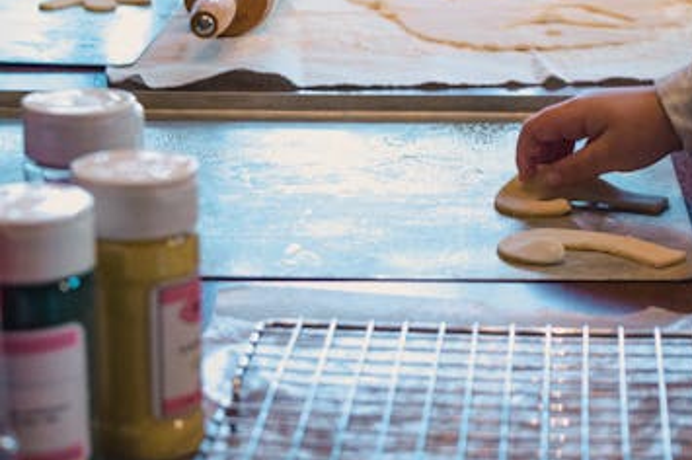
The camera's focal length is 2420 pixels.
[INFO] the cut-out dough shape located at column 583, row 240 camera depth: 4.4 feet
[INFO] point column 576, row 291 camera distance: 4.2 feet
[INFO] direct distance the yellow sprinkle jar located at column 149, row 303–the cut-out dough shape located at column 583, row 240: 1.2 feet
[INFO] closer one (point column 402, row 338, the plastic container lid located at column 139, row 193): the plastic container lid located at column 139, row 193
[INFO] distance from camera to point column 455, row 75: 5.6 feet
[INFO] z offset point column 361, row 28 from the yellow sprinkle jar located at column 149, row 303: 2.7 feet
